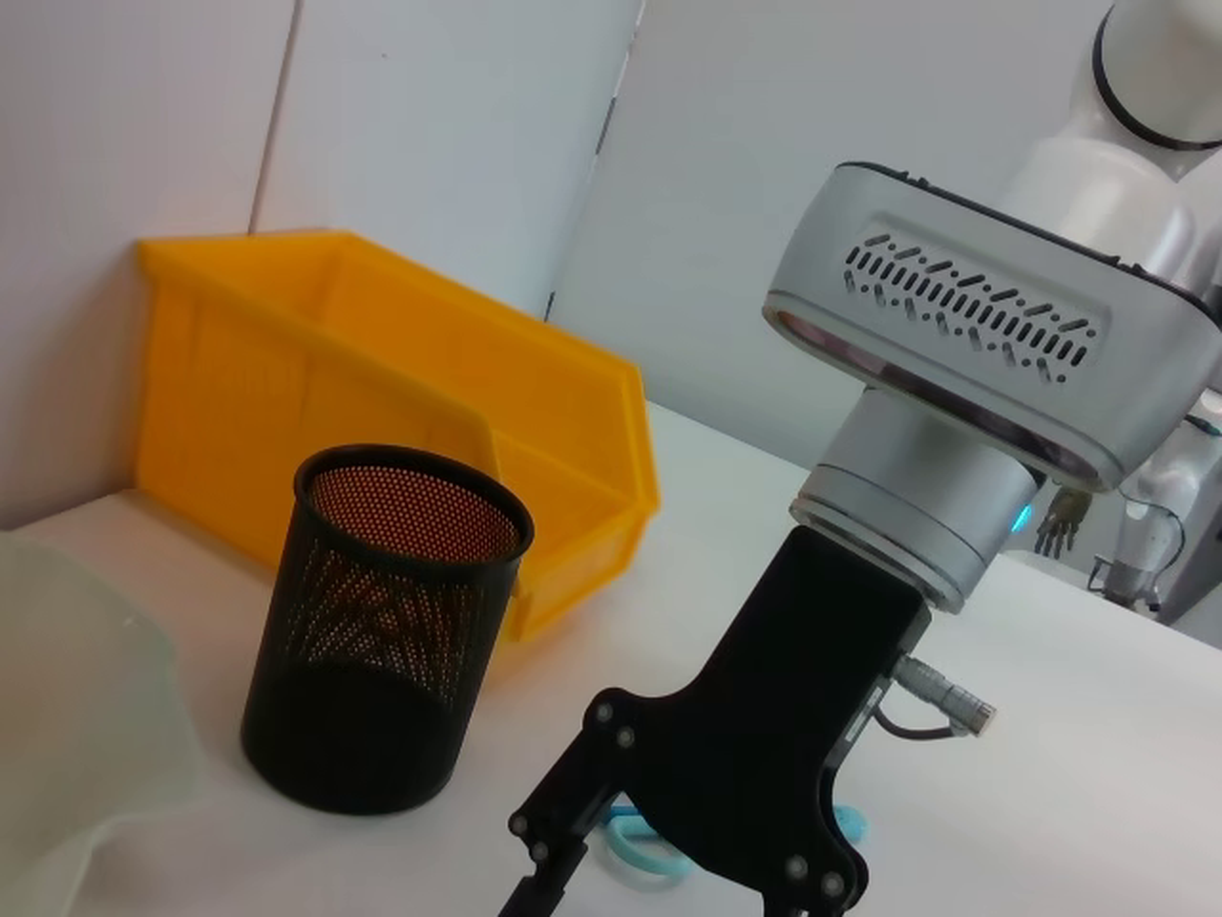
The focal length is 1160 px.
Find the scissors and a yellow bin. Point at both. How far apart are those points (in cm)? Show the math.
Scissors: at (634, 841), depth ≈ 42.8 cm
Yellow bin: at (298, 344), depth ≈ 46.9 cm
Offset in the image plane ≈ 23.0 cm
Depth offset = 46.9 − 42.8 = 4.1 cm
Total distance = √(offset in the image plane² + depth offset²) = √(23.0² + 4.1²) = 23.4 cm
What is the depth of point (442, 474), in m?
0.430
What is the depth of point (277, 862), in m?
0.370
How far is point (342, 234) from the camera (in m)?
0.606
